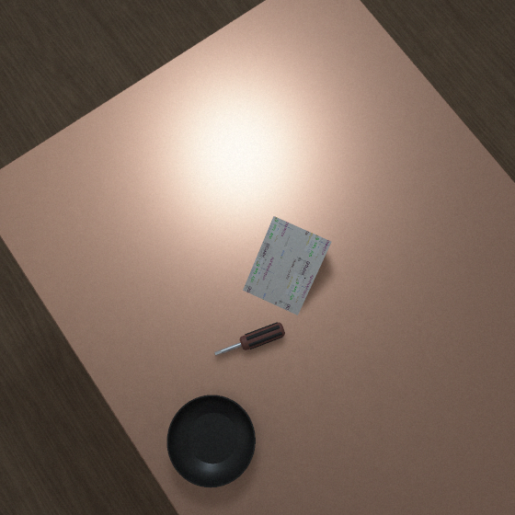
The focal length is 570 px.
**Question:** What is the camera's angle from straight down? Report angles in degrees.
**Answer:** 12 degrees

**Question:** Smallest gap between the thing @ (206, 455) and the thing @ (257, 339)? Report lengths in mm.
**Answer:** 57mm

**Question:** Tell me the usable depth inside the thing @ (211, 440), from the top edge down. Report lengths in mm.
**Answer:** 31mm

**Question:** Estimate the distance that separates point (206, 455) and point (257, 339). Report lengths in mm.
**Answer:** 181mm

